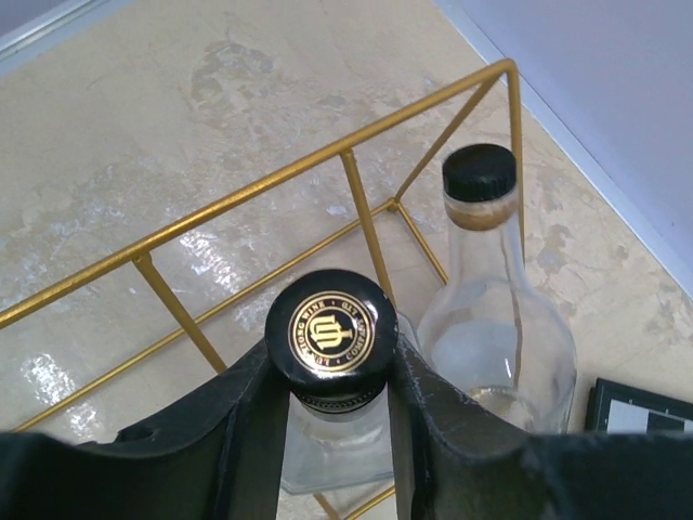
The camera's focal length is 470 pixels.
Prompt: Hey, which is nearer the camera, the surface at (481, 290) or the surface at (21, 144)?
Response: the surface at (481, 290)

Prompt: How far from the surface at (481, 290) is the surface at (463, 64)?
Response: 11.9 in

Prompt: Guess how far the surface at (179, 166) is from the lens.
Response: 14.9 in

